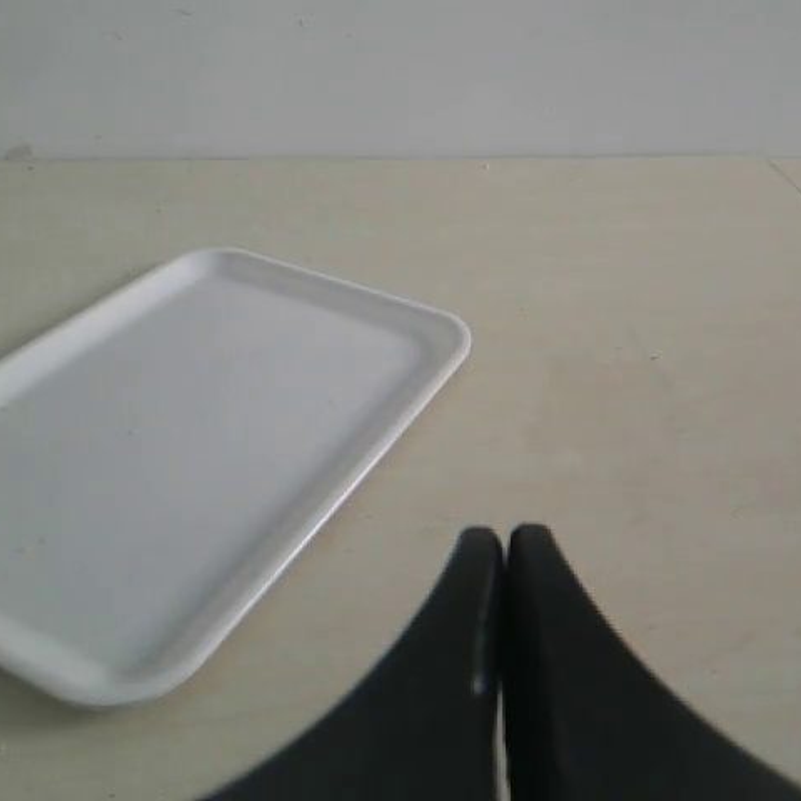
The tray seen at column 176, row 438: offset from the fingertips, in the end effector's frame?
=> Left by 14.9 centimetres, down by 8.9 centimetres and forward by 23.9 centimetres.
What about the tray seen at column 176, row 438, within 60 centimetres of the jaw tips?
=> Yes.
